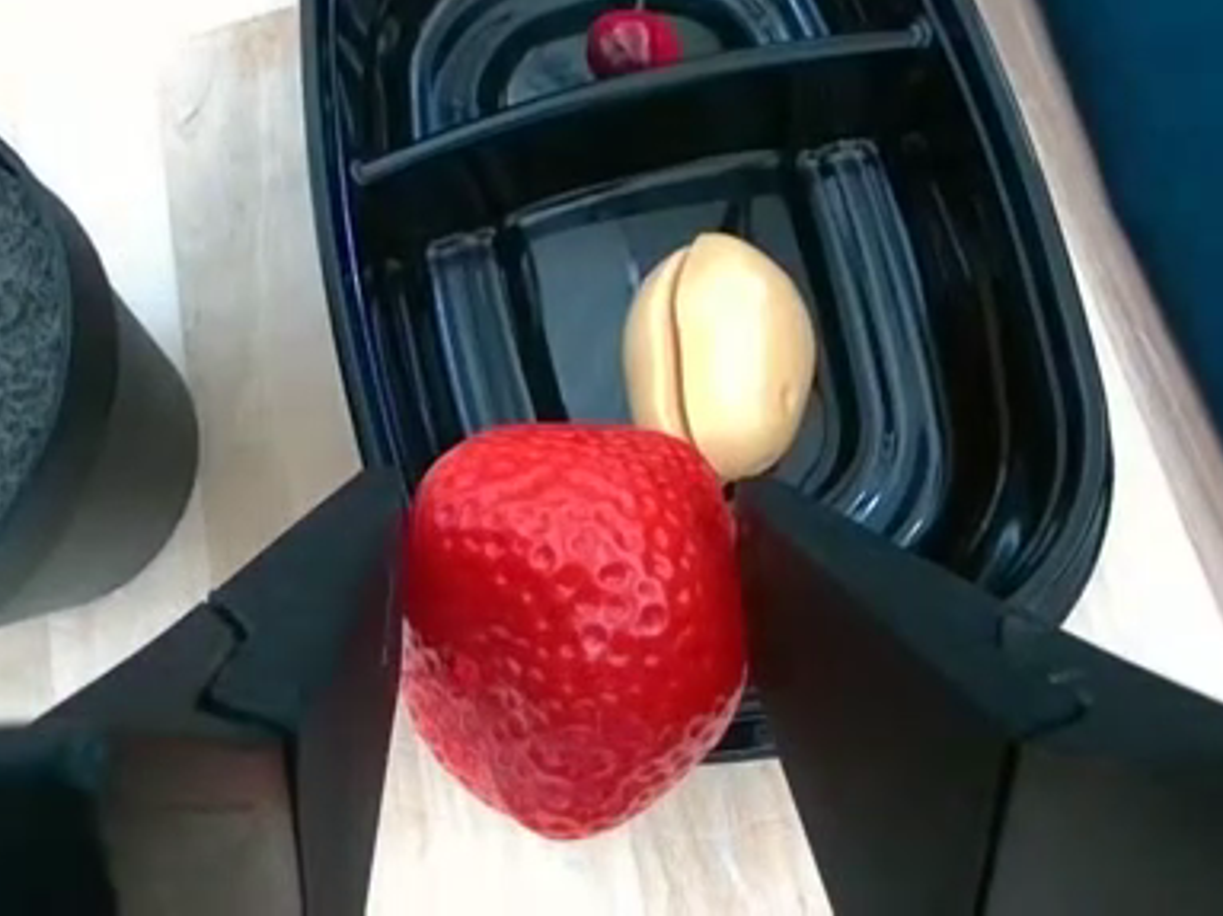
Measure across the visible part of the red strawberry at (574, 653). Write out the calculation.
True span ≈ 3.9 cm
Edges: (574, 426), (574, 834)
Span in the image = 834 - 426 = 408 px
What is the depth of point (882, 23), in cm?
25.5
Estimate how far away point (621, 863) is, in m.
0.236
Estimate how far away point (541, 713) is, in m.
0.090
